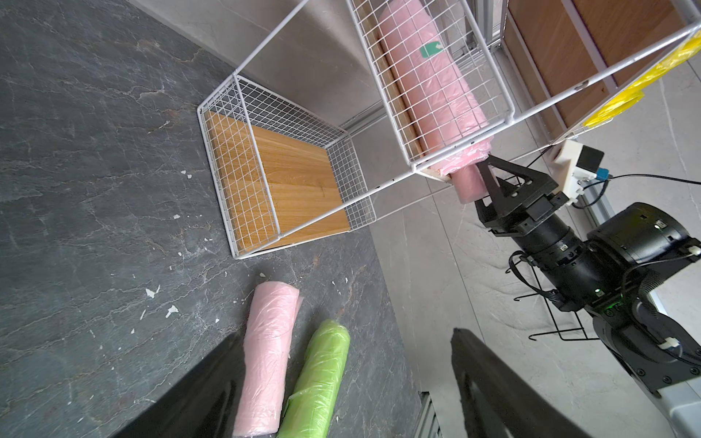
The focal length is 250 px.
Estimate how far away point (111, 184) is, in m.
0.23
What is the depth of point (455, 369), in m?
0.09
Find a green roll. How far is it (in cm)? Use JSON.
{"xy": [307, 414], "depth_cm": 27.2}
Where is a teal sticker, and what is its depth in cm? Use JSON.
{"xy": [434, 47], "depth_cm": 20.6}
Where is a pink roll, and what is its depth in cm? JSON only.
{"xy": [276, 297], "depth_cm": 28.5}
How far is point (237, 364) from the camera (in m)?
0.09
